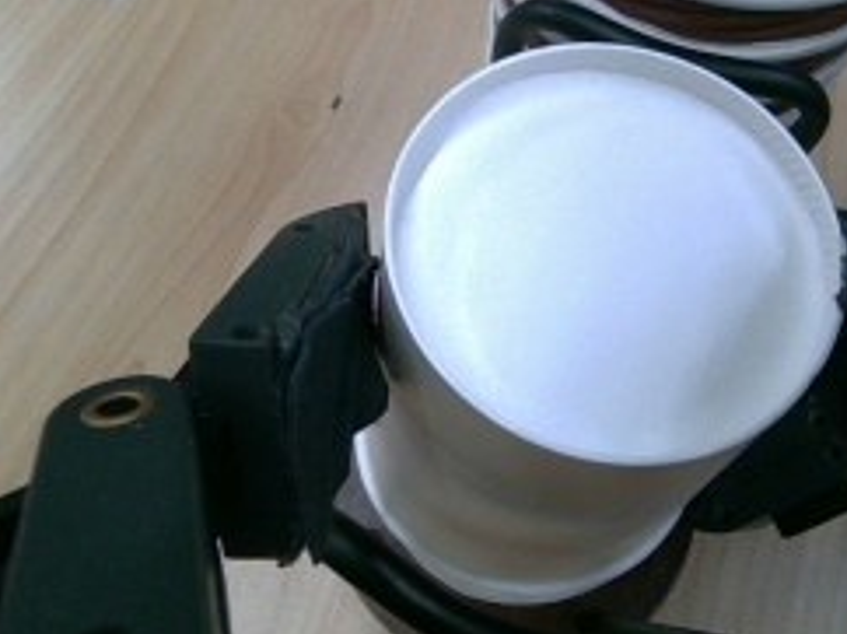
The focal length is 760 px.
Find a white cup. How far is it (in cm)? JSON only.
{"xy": [614, 246], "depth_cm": 9.3}
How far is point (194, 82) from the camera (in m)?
0.285
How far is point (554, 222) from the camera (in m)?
0.094
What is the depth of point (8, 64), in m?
0.283
